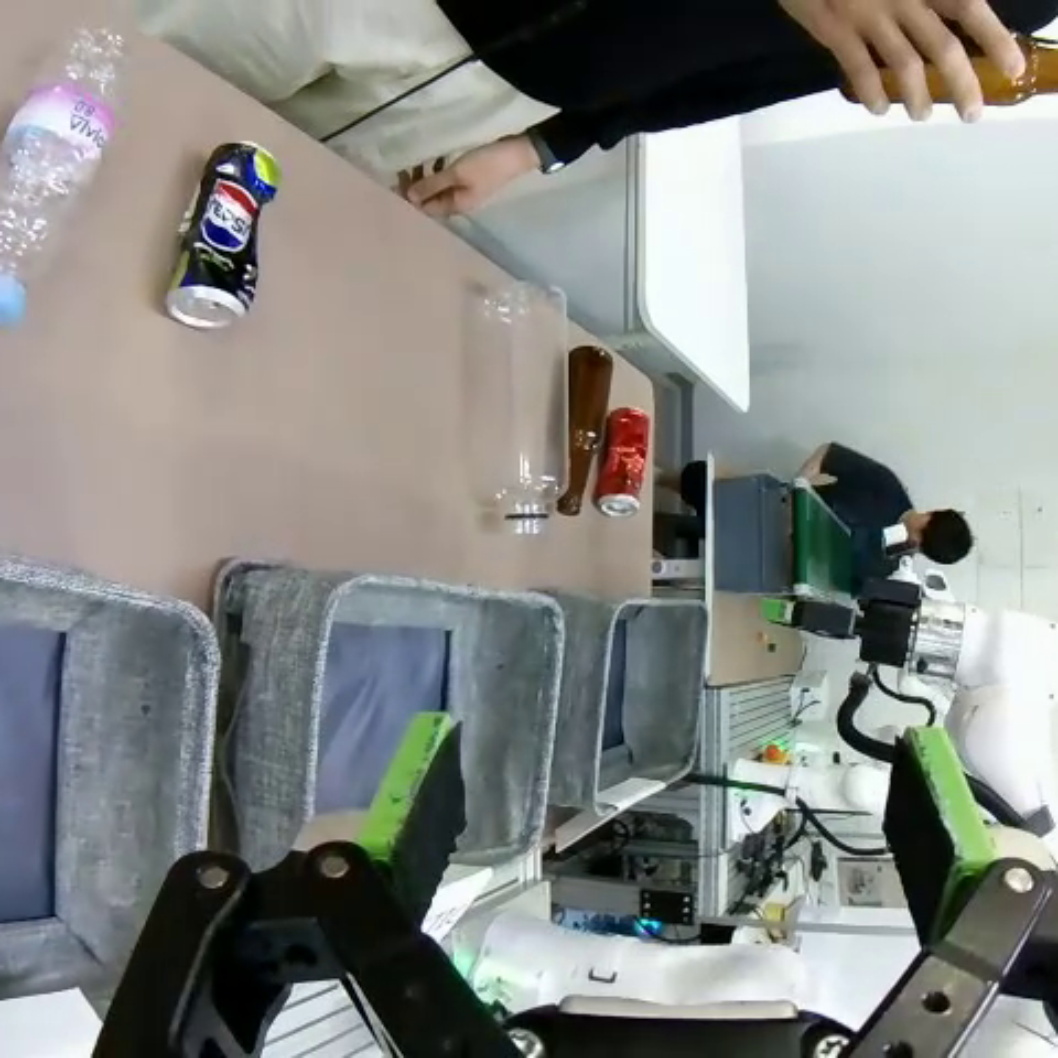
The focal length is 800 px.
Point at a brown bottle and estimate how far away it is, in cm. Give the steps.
Location: (589, 364)
Endpoints: (580, 507), (592, 346)
Size in pixels = √((592 - 580)² + (507 - 346)²) = 161 px
True size ≈ 18.9 cm
Distance from the camera = focal length × true size / size in pixels = 800 × 18.9 / 161 = 93.9 cm
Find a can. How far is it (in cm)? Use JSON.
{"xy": [217, 265], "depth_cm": 40.9}
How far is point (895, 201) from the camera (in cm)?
213.0
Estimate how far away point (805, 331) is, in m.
3.097
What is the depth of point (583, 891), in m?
2.102
